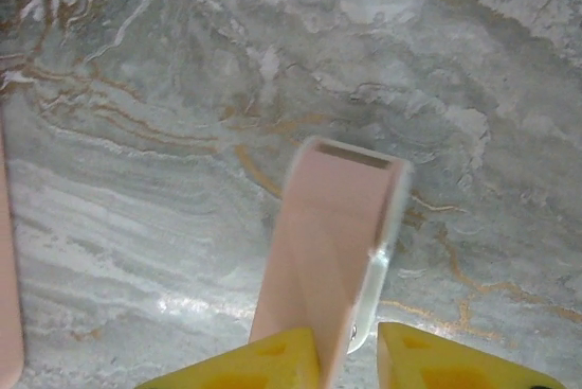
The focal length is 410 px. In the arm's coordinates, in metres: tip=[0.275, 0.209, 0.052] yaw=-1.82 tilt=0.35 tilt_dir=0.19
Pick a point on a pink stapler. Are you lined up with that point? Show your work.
Pink stapler: pixel (333, 241)
Going straight down, the gripper lands at: (344, 344)
Gap right in the picture ≈ -0.001 m
Gap up in the picture ≈ 0.024 m
Picture right, in the arm's axes = (cos(yaw), sin(yaw)) = (cos(-1.82), sin(-1.82)) = (-0.247, -0.969)
Picture up, in the arm's axes = (-sin(yaw), cos(yaw)) = (0.969, -0.247)
Move = gap right × picture right + gap up × picture up = -0.001 × (-0.247, -0.969) + 0.024 × (0.969, -0.247) = (0.024, -0.005) m
New position = tip + move = (0.275, 0.209) + (0.024, -0.005) = (0.299, 0.204) m
Length of the move = √(0.024² + (-0.005)²) = 0.025 m
Lined up (within 0.02 m)? 0.025 ≥ 0.02, so no
